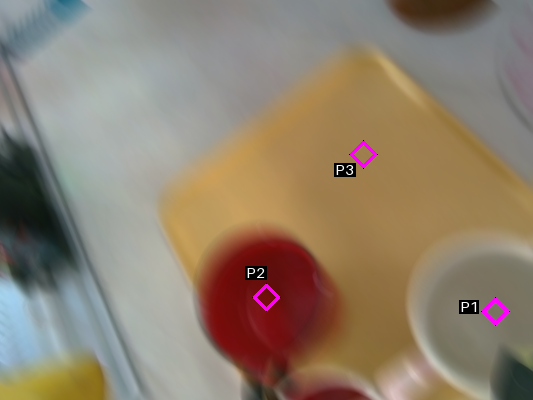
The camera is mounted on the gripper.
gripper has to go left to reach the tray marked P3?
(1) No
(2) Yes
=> 1
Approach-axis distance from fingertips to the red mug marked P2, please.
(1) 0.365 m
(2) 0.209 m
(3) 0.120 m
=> 2
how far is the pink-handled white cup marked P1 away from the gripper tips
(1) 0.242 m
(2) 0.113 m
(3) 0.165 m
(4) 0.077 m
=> 1
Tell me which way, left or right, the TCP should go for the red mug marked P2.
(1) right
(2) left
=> 2
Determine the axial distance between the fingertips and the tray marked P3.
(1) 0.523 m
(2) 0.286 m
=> 2
